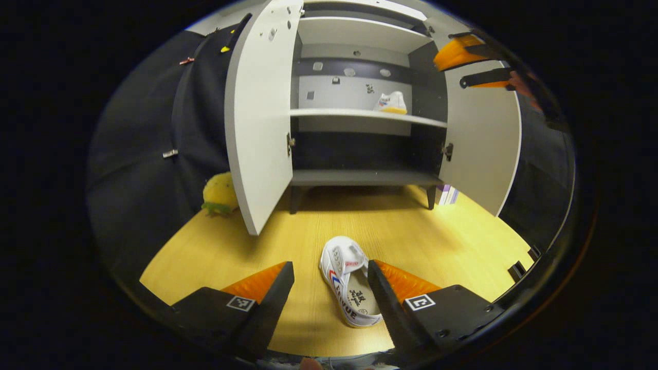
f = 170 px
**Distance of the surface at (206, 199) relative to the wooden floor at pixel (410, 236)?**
0.636 m

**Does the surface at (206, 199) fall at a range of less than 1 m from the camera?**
Yes

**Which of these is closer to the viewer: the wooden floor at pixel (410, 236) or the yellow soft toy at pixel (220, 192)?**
The wooden floor

